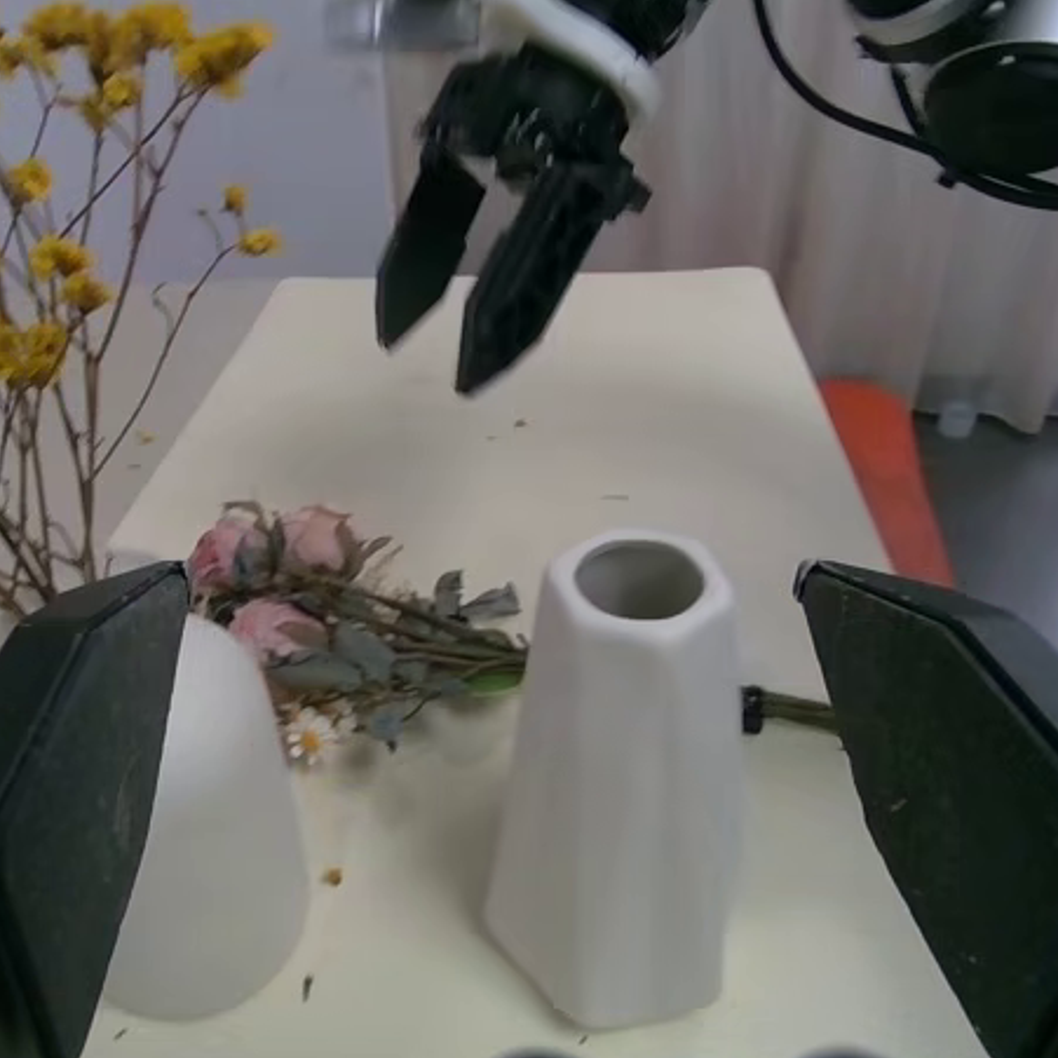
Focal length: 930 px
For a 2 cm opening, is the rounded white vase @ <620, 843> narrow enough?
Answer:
no
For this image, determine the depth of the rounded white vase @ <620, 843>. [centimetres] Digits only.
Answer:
22.6
